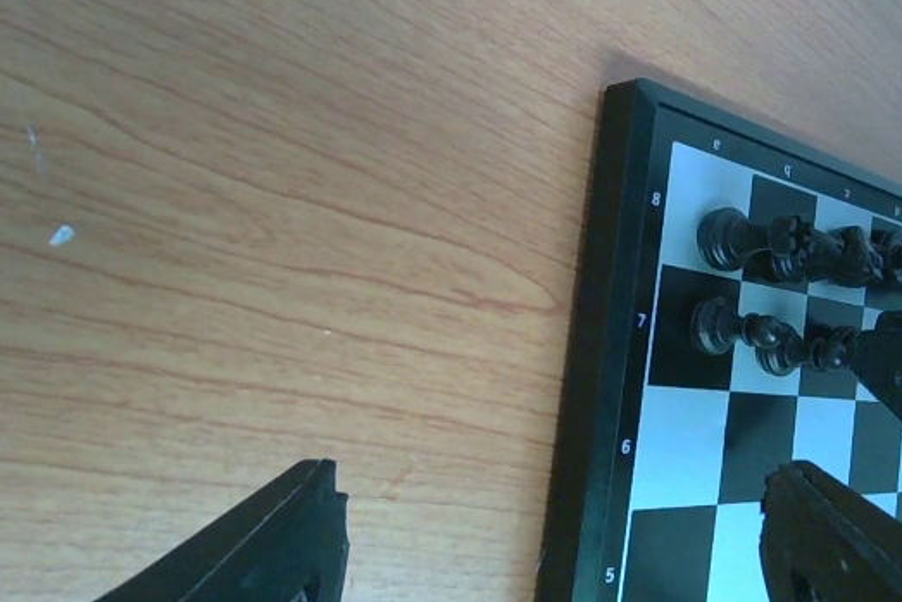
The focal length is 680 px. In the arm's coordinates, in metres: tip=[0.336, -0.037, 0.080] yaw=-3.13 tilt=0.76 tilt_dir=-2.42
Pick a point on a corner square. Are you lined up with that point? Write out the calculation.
Corner square: pixel (664, 589)
Where the gripper would land, going straight down: (380, 424)
Gap right in the picture: about 0.071 m
Gap up in the picture: about -0.050 m
Picture right, in the arm's axes = (cos(yaw), sin(yaw)) = (cos(-3.13), sin(-3.13)) = (-1.000, -0.012)
Picture up, in the arm's axes = (-sin(yaw), cos(yaw)) = (0.012, -1.000)
Move = gap right * picture right + gap up * picture up = 0.071 * (-1.000, -0.012) + (-0.050) * (0.012, -1.000) = (-0.072, 0.049) m
New position = tip + move = (0.336, -0.037) + (-0.072, 0.049) = (0.264, 0.012) m
Length of the move = sqrt((-0.072)^2 + 0.049^2) = 0.087 m
Lined up (within 0.02 m)? 0.087 >= 0.02, so no
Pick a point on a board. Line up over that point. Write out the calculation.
Board: pixel (673, 437)
Where the gripper would land, going straight down: (380, 424)
Gap right in the picture: about 0.074 m
Gap up in the picture: about -0.010 m
Picture right, in the arm's axes = (cos(yaw), sin(yaw)) = (cos(-3.13), sin(-3.13)) = (-1.000, -0.012)
Picture up, in the arm's axes = (-sin(yaw), cos(yaw)) = (0.012, -1.000)
Move = gap right * picture right + gap up * picture up = 0.074 * (-1.000, -0.012) + (-0.010) * (0.012, -1.000) = (-0.074, 0.009) m
New position = tip + move = (0.336, -0.037) + (-0.074, 0.009) = (0.262, -0.028) m
Length of the move = sqrt((-0.074)^2 + 0.009^2) = 0.075 m
Already lined up (within 0.02 m)? 0.075 >= 0.02, so no
